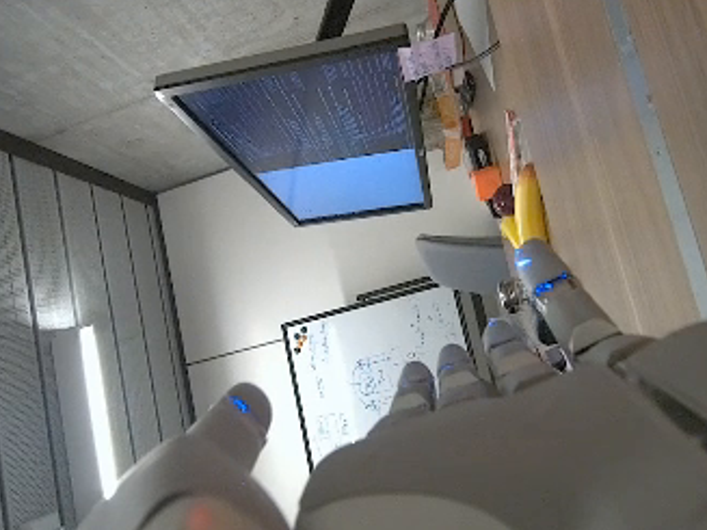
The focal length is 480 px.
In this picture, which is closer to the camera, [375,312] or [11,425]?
[11,425]

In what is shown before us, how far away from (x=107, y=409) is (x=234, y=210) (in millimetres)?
1124

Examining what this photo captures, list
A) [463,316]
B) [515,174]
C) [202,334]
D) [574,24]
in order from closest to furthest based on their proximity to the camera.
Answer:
[574,24]
[515,174]
[463,316]
[202,334]

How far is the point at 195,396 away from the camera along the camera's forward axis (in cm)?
246.7

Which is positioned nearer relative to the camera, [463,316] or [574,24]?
[574,24]

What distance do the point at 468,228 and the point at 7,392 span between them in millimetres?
1909

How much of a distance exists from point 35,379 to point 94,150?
0.917 meters

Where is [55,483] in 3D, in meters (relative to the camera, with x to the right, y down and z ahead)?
(-1.026, 0.691, 1.619)

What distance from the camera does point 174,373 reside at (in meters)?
2.397

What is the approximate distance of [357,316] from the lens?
6.815 feet

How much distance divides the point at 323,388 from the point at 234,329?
64.9cm

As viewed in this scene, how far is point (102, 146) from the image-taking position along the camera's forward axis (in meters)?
2.051

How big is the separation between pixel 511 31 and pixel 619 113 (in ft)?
0.771

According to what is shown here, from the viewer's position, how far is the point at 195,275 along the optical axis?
8.349 feet

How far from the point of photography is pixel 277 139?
2.834ft

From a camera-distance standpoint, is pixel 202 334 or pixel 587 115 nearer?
pixel 587 115

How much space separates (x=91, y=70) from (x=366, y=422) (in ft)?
5.159

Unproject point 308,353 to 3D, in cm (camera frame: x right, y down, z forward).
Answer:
(-20.4, 36.4, 211.1)

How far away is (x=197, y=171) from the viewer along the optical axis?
8.214ft

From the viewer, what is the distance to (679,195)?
239 mm

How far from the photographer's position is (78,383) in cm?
172.7

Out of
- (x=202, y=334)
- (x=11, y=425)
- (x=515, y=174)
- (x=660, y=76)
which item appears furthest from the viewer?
(x=202, y=334)

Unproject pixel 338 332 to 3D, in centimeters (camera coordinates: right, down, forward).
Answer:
(-6.9, 27.3, 208.9)
